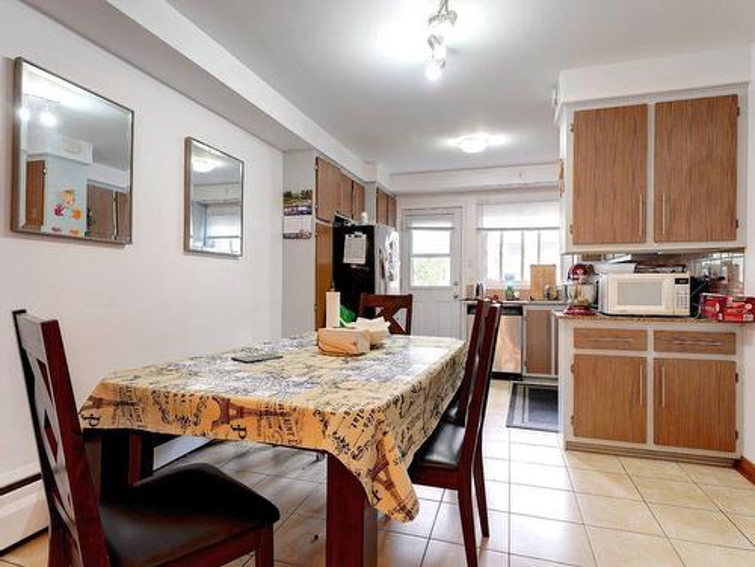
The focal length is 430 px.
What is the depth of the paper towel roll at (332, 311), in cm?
208.0
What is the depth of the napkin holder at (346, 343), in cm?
180.1
